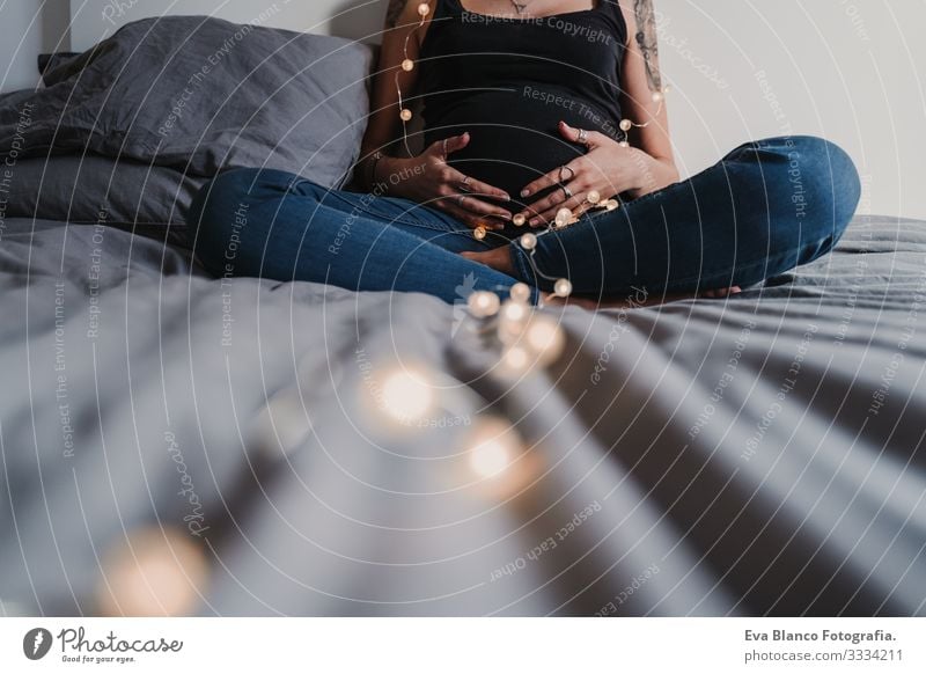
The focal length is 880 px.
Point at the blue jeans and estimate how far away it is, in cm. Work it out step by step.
Position in the image: (592, 253)
Edges: (193, 243), (851, 215)
Size in the image = √((851 − 193)² + (243 − 215)²) = 659 px
True size ≈ 82.0 cm
Depth = focal length × true size / size in the image = 880 × 82.0 / 659 = 109.5 cm
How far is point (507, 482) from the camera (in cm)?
72.4
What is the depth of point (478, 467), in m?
0.735
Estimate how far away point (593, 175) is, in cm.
141.3
